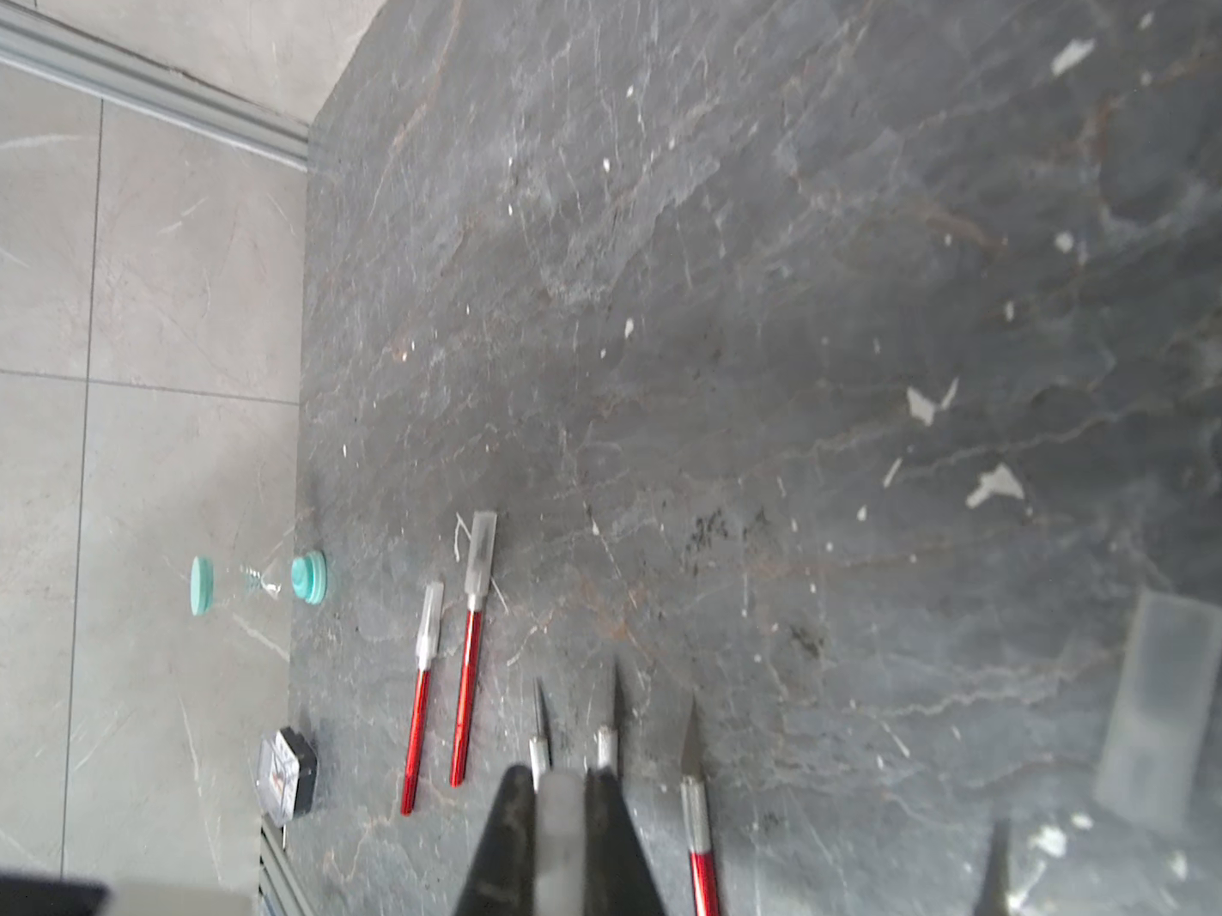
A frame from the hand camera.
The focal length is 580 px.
Operator: If I'm looking through this camera, how far away is the loose cap? Tell me briefly.
Robot: Maybe 4.5 inches.
Operator: Tell me how long the loose cap is, end to end. Tell me briefly.
Robot: 1.7 inches.
